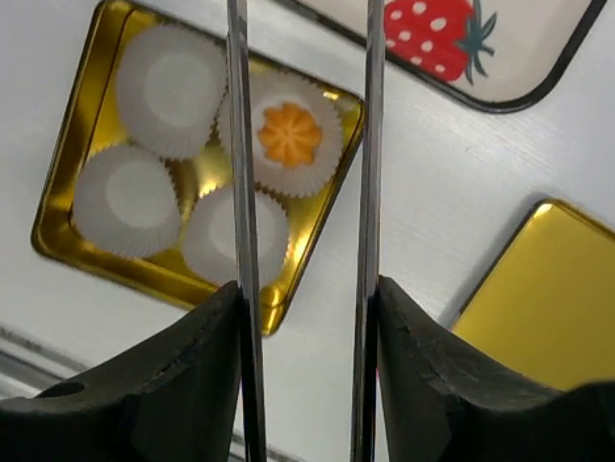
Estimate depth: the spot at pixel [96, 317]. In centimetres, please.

Approximately 40.5 centimetres.

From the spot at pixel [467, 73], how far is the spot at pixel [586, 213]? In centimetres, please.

roughly 13.8 centimetres

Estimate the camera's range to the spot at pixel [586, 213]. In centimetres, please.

The spot at pixel [586, 213] sits about 37.1 centimetres away.

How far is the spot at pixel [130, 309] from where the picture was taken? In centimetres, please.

The camera is 40.2 centimetres from the spot at pixel [130, 309].

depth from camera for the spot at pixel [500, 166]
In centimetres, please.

Roughly 36.5 centimetres.

